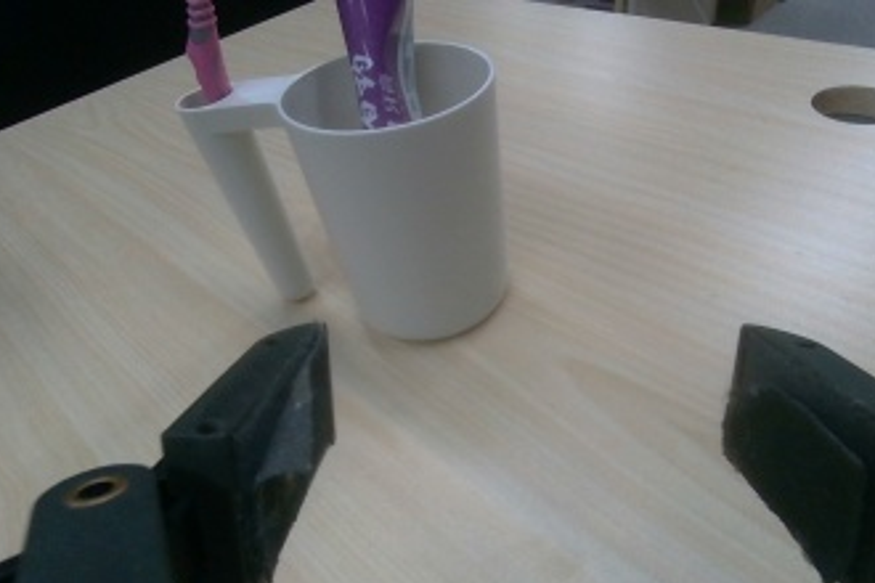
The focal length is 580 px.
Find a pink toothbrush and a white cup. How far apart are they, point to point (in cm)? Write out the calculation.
Pink toothbrush: at (202, 43), depth ≈ 19.6 cm
White cup: at (412, 200), depth ≈ 19.3 cm
Offset across the image ≈ 9.0 cm
Depth offset = 19.6 - 19.3 = 0.3 cm
Distance = sqrt(offset across the image^2 + depth offset^2) = sqrt(9.0^2 + 0.3^2) = 9.0 cm
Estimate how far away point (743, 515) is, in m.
0.177
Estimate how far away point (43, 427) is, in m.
0.238
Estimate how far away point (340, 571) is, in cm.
18.0
